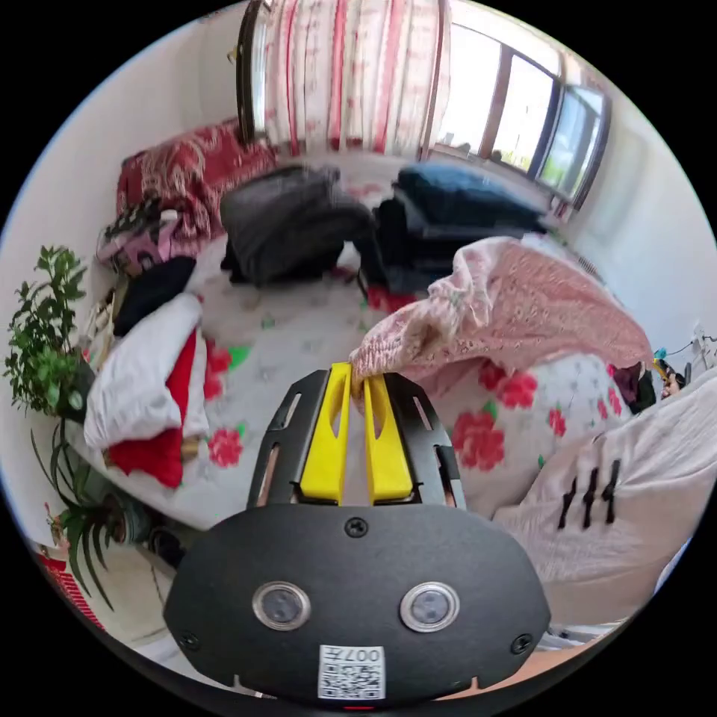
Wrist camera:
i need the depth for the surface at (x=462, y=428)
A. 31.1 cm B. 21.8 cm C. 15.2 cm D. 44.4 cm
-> D.
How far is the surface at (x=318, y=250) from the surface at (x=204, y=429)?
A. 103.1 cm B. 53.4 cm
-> B.
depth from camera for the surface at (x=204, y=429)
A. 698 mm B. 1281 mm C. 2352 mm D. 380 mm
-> D.
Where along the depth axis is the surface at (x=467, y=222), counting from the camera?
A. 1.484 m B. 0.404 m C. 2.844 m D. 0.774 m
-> B.
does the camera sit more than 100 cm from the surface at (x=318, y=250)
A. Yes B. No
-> B.
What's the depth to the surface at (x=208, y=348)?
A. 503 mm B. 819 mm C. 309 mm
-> A.
